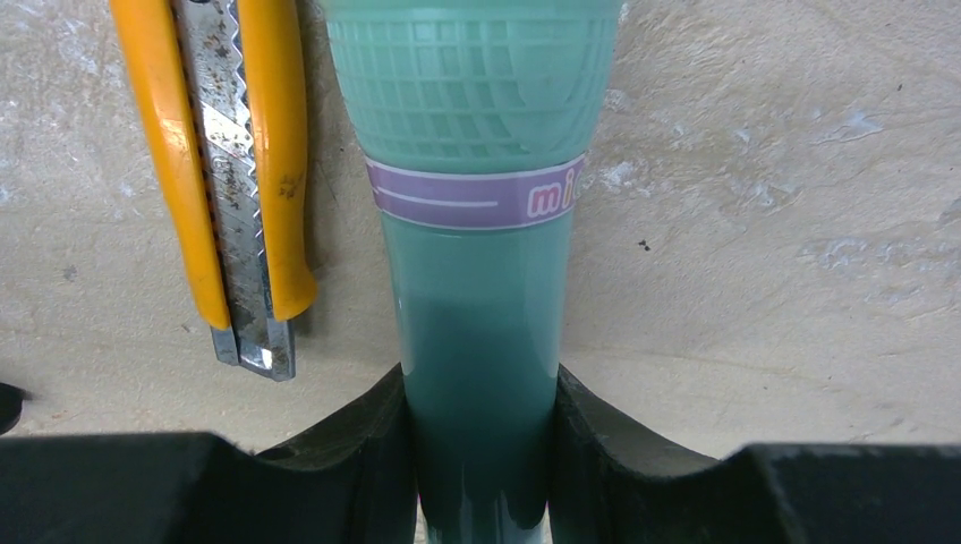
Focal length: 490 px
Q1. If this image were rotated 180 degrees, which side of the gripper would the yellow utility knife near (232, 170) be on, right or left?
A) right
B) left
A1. A) right

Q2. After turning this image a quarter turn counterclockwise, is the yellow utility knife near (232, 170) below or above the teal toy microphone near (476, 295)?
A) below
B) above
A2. A) below

